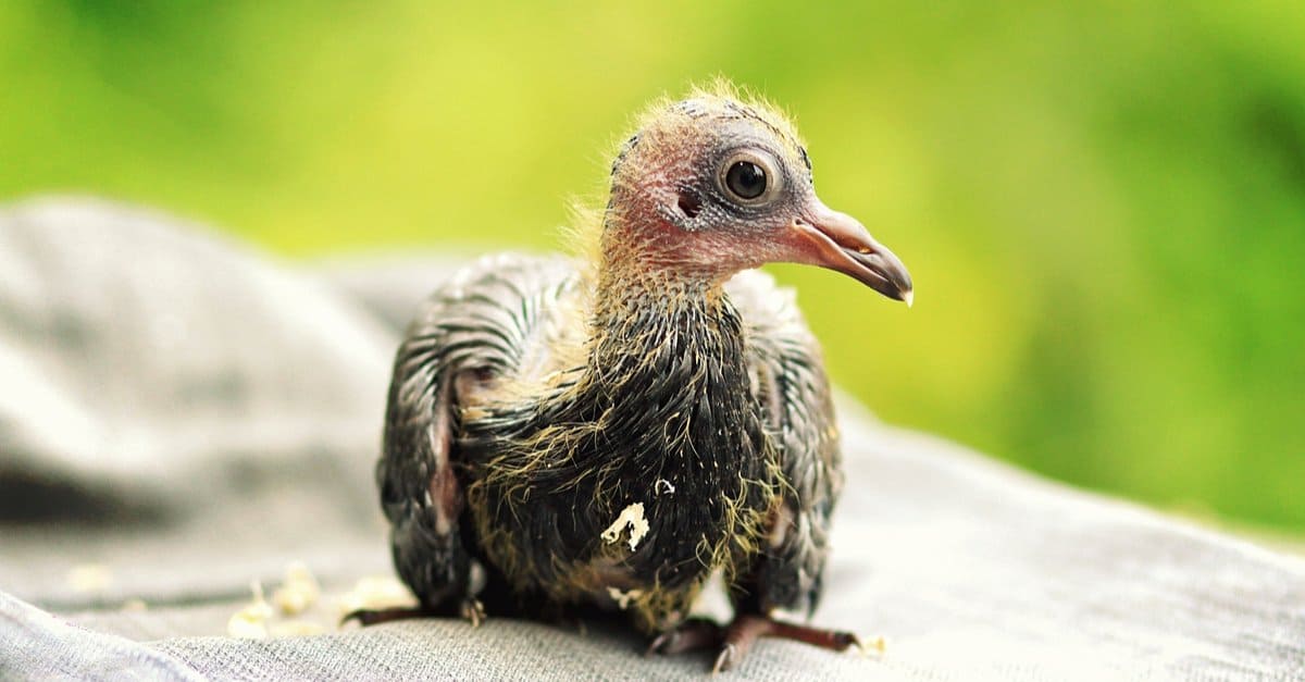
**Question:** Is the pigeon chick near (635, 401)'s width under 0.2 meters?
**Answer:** yes

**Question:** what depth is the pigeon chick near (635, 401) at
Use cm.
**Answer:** 25.6 centimeters

